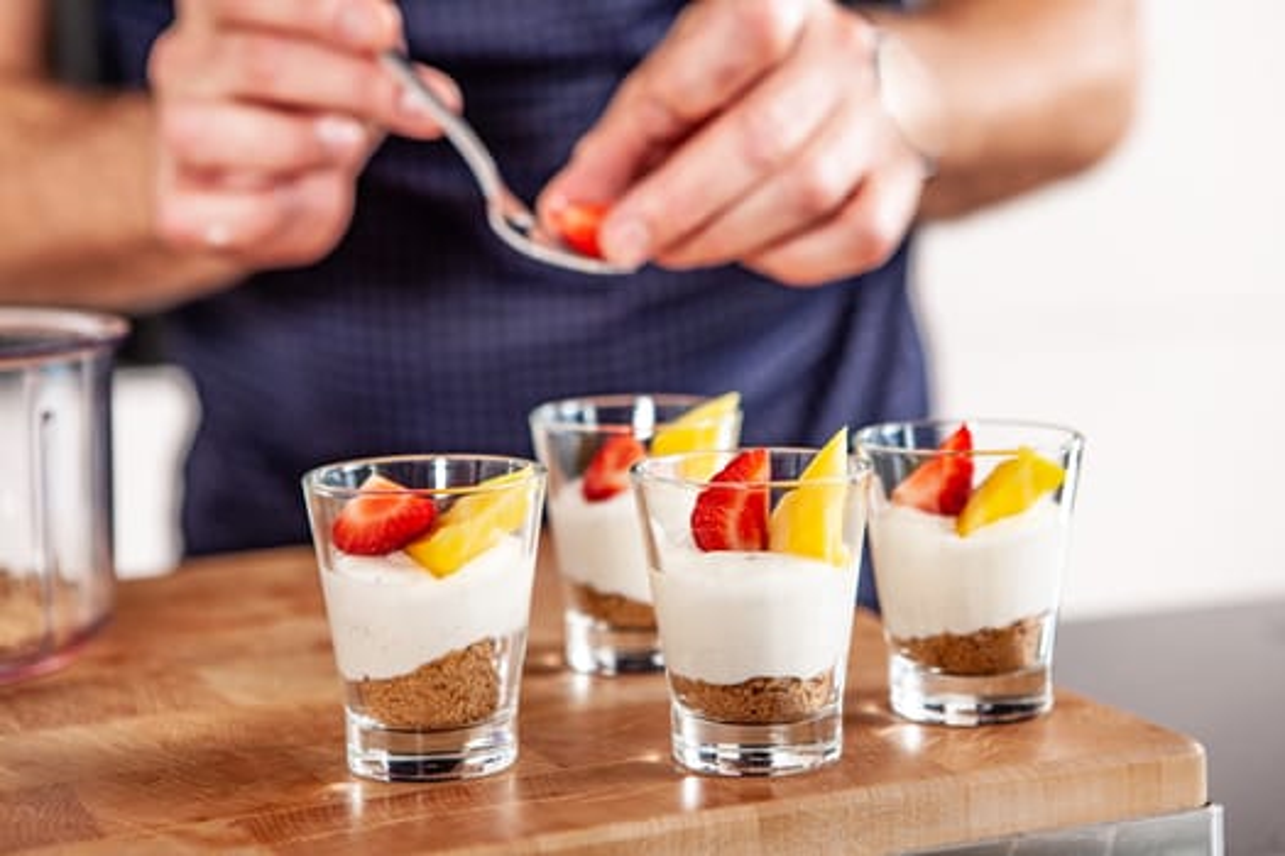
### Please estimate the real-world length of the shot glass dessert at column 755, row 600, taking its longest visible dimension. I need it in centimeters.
~8.2 cm

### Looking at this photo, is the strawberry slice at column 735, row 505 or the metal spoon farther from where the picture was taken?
the metal spoon

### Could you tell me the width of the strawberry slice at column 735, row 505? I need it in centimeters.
~1.8 cm

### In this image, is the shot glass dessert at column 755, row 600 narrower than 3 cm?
no

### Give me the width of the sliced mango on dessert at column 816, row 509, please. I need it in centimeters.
~1.6 cm

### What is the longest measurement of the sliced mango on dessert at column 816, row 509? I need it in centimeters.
~3.3 cm

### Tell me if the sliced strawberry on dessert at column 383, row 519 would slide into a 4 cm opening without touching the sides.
yes

